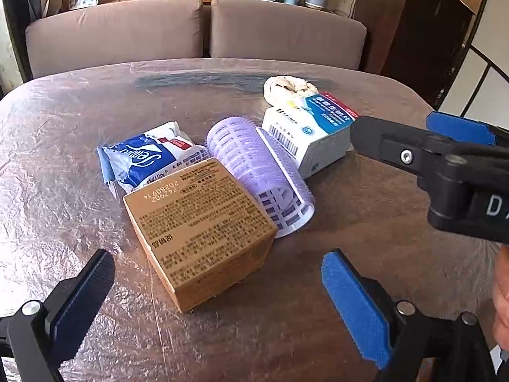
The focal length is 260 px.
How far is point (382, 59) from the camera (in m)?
1.256
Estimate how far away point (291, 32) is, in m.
1.205
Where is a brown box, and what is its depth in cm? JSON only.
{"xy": [203, 233], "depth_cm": 11.7}
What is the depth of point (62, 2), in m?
1.034
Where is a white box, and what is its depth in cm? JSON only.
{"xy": [313, 132], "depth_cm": 17.6}
